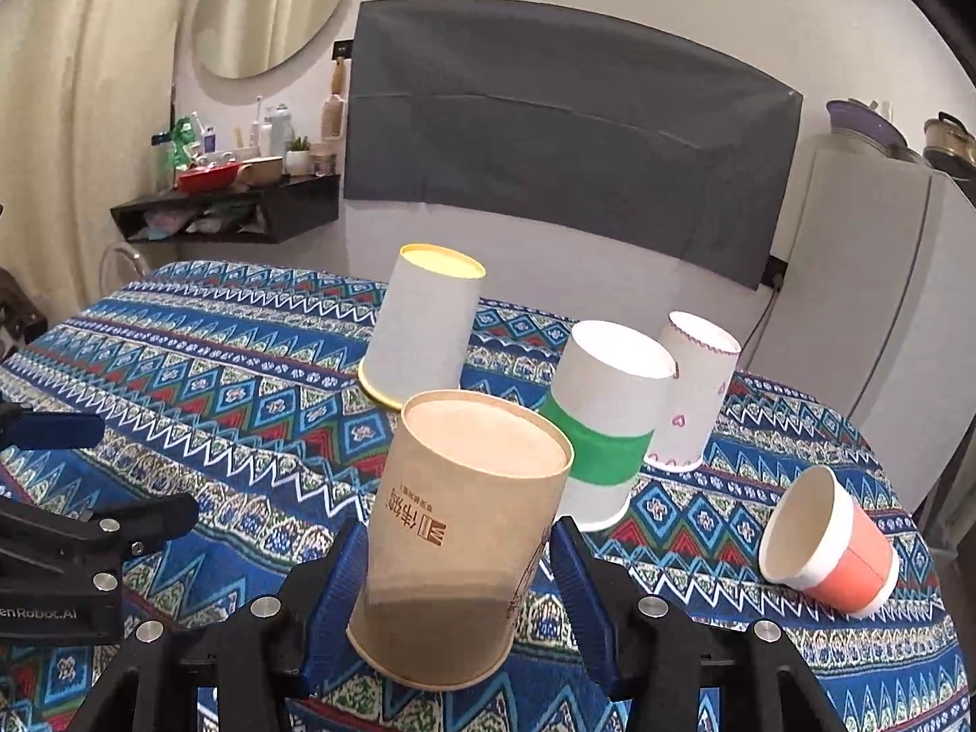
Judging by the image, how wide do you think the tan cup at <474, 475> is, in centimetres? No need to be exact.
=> 5
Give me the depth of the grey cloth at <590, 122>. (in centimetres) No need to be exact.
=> 74
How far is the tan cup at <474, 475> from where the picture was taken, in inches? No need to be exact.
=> 4
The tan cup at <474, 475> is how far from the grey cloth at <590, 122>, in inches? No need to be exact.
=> 40
